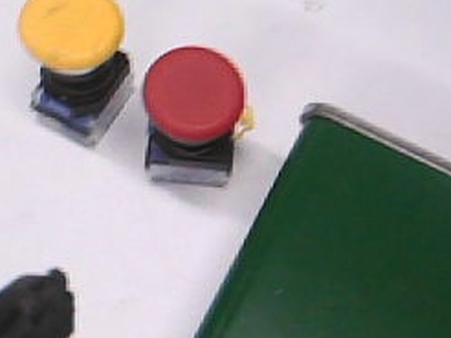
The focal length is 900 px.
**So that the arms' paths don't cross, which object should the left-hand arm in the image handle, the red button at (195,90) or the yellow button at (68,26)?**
The yellow button

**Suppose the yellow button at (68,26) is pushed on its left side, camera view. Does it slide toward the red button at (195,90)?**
Yes

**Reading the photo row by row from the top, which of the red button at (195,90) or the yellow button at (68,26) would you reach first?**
The yellow button

